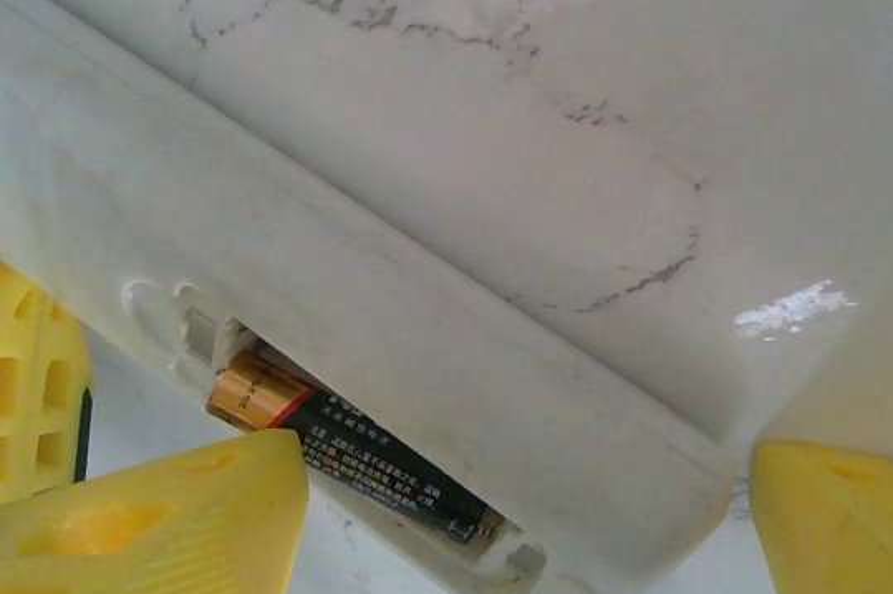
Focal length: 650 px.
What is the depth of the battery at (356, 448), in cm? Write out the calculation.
Actual size: about 4.6 cm
Edge pixels: (219, 375), (499, 525)
Size in the image = sqrt((499 - 219)^2 + (525 - 375)^2) = 318 px
Depth = focal length * actual size / size in the image = 650 * 4.6 / 318 = 9.4 cm
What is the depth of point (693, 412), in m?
0.09
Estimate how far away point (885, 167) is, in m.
0.06
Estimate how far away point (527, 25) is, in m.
0.07
